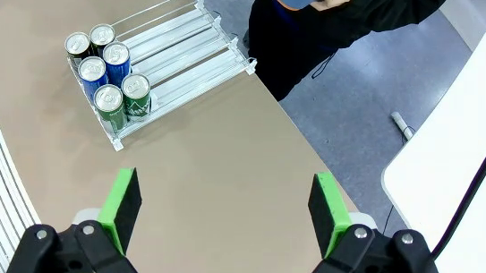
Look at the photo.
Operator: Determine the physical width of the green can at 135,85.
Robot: about 4.6 centimetres
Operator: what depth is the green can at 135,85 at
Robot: about 56.5 centimetres
